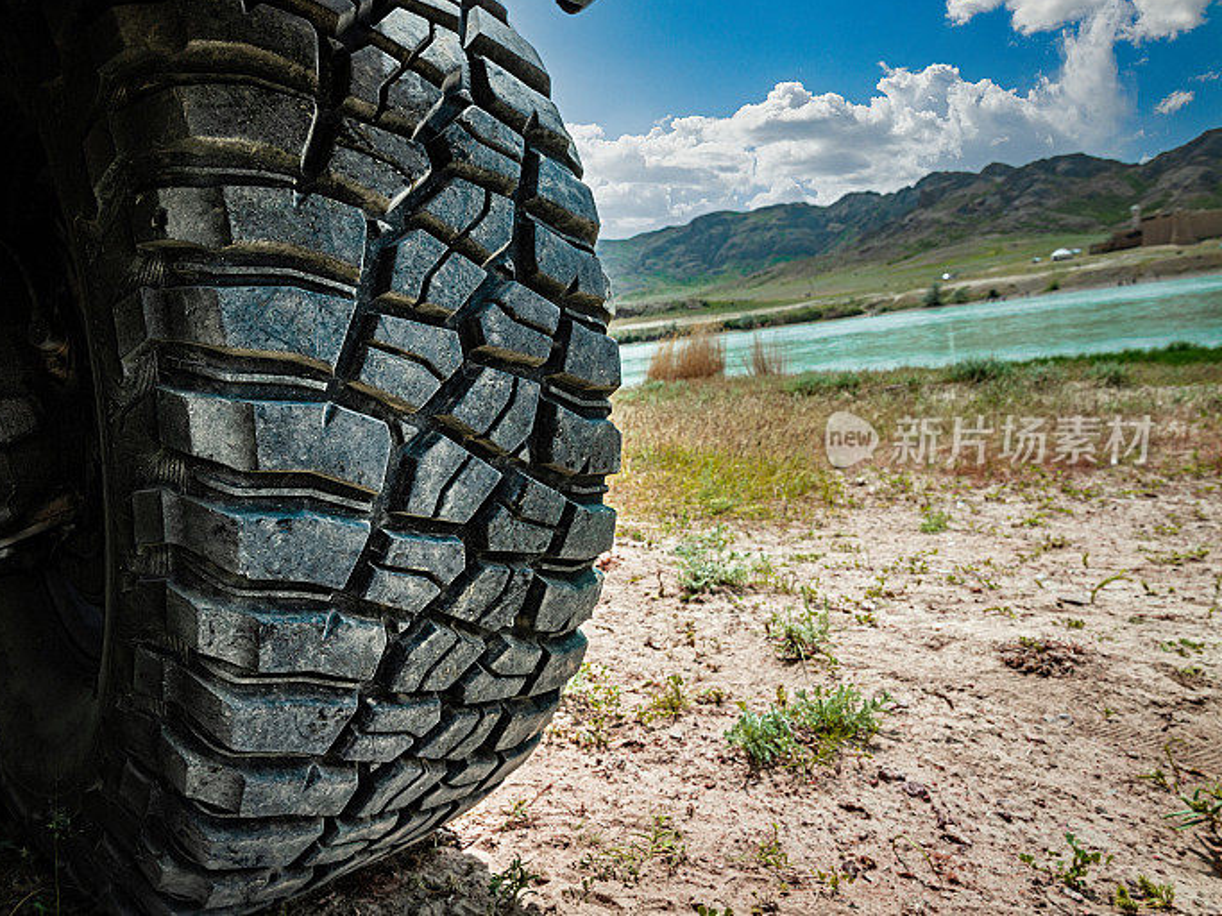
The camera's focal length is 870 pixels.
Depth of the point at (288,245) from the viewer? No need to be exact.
About 0.34m
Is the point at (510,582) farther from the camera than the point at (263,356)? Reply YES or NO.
YES
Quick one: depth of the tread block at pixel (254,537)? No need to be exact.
About 0.33m
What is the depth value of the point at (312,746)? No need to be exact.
About 0.36m
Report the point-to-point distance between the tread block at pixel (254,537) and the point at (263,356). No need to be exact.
About 0.07m
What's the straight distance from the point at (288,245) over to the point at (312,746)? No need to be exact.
About 0.21m
